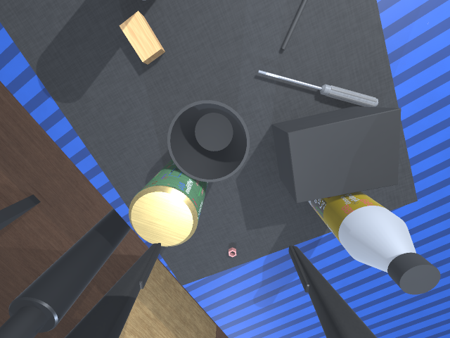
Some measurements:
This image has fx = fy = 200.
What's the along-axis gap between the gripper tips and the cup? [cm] 19.2 cm.
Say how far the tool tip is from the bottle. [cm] 15.8 cm.
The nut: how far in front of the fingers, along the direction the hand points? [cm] 19.6 cm.
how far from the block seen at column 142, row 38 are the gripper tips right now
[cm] 25.0 cm.
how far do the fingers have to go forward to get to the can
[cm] 7.5 cm.
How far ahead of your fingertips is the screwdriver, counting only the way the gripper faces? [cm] 18.1 cm.
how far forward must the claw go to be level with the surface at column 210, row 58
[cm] 19.4 cm.
